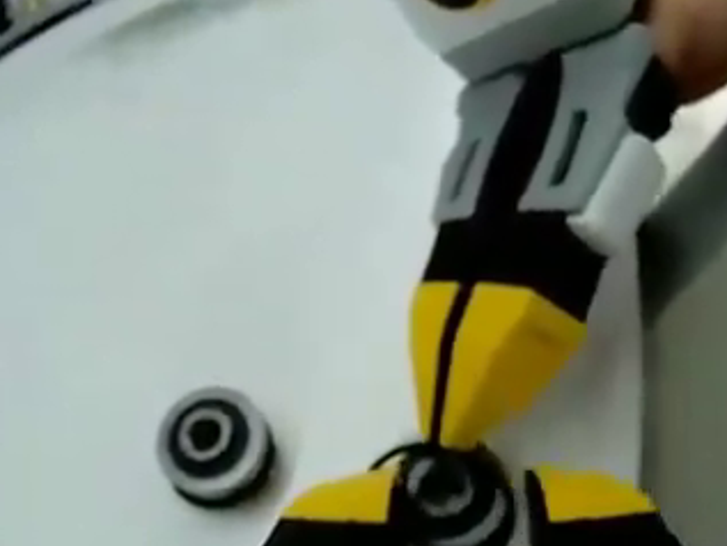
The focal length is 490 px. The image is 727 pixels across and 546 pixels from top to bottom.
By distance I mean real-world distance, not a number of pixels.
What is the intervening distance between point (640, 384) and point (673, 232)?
9.6cm

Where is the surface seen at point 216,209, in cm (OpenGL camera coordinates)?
(-8.7, 3.6, -27.7)

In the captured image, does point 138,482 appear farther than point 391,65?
No

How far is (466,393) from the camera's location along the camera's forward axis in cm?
11.9

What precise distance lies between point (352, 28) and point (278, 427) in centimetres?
44.8

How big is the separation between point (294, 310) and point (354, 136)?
0.484 feet

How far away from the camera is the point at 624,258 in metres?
0.213

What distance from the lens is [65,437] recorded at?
0.590 ft

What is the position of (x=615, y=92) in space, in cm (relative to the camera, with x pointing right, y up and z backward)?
(6.5, 4.8, -11.0)

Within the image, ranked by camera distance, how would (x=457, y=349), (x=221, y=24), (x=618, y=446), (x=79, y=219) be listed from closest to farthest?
1. (x=457, y=349)
2. (x=618, y=446)
3. (x=79, y=219)
4. (x=221, y=24)

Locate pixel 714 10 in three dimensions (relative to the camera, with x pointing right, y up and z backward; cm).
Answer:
(12.7, 9.9, -12.7)

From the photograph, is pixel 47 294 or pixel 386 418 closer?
pixel 386 418

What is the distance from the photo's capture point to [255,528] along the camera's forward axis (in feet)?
0.491

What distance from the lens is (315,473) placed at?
16.3 centimetres

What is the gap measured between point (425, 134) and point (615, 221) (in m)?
0.217

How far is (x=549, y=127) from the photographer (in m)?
0.143

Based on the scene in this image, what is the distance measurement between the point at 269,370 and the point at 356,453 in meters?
0.052

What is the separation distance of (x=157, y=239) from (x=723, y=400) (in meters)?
0.297

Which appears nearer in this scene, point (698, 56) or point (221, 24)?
point (698, 56)

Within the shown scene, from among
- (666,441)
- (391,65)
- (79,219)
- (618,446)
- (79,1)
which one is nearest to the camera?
(618,446)

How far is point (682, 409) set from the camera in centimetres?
17.6

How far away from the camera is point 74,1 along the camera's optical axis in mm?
1745

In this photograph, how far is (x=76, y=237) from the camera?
0.278m
